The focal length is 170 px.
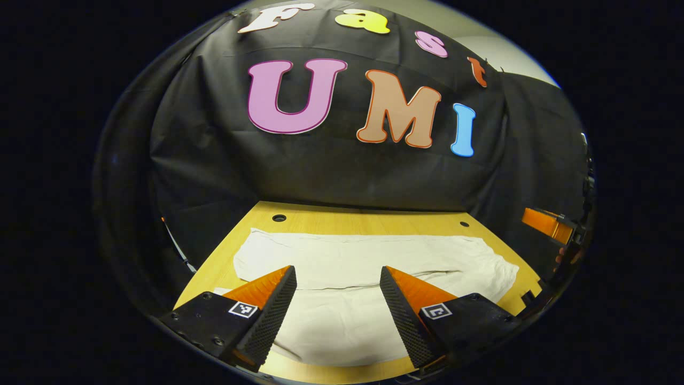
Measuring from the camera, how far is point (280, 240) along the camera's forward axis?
45.5 centimetres

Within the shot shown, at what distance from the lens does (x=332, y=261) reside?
40.7 centimetres

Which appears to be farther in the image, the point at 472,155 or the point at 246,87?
the point at 472,155

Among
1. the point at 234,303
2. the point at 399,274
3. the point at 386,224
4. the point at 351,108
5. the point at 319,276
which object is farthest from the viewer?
the point at 386,224

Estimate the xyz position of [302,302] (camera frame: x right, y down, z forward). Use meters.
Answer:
(-0.080, 0.245, 0.279)

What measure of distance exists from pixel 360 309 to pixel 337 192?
454 mm

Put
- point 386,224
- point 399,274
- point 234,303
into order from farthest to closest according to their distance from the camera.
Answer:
point 386,224 > point 399,274 > point 234,303

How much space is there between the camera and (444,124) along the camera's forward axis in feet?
1.657

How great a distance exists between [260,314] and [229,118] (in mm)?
599

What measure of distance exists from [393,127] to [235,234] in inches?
25.34

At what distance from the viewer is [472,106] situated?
464 mm

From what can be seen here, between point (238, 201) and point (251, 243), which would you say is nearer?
point (251, 243)

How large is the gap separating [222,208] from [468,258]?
0.880 meters

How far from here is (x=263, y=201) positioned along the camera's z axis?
0.682 m

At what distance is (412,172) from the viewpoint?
23.25 inches

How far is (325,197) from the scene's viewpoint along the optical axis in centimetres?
63.9

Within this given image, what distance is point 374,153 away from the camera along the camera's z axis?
21.55 inches

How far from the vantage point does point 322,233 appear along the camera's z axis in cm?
52.1

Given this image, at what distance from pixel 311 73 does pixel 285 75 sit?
8.0cm

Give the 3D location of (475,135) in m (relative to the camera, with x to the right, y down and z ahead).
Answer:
(0.580, -0.298, 0.527)

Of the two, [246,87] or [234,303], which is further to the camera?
[246,87]

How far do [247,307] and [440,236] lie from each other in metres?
0.609

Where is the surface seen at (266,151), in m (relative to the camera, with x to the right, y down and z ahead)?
(-0.246, -0.166, 0.506)
